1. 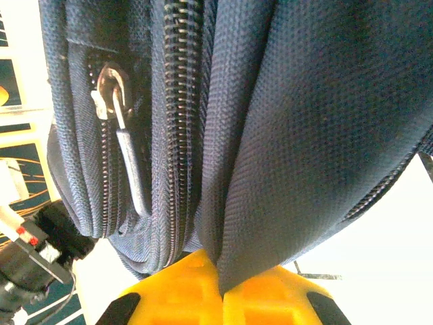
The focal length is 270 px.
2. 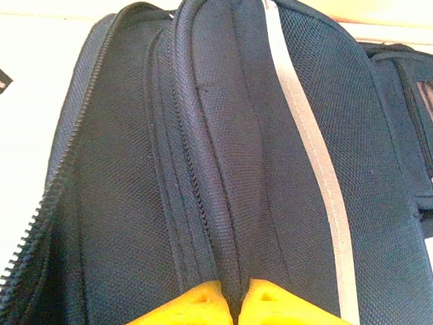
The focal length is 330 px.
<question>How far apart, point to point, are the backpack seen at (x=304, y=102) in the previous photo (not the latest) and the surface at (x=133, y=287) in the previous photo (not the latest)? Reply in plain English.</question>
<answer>Straight line: 59 mm.</answer>
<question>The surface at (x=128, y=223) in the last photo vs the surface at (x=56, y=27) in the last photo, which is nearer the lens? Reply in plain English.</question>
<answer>The surface at (x=128, y=223) in the last photo is nearer.</answer>
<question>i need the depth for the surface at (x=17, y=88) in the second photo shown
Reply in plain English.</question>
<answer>That's 416 mm.</answer>
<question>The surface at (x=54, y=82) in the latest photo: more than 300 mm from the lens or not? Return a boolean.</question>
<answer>true</answer>
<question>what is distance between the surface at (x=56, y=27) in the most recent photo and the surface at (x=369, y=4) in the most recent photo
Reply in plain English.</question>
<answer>Around 392 mm.</answer>
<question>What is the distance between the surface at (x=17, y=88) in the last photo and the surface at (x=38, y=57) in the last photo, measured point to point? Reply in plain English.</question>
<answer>My estimate is 48 mm.</answer>
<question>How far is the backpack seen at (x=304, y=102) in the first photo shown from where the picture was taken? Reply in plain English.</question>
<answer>Maybe 52 mm.</answer>
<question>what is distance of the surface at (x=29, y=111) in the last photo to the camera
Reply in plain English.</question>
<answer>Roughly 404 mm.</answer>
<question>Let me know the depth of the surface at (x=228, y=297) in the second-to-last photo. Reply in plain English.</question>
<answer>The camera is 61 mm from the surface at (x=228, y=297) in the second-to-last photo.</answer>
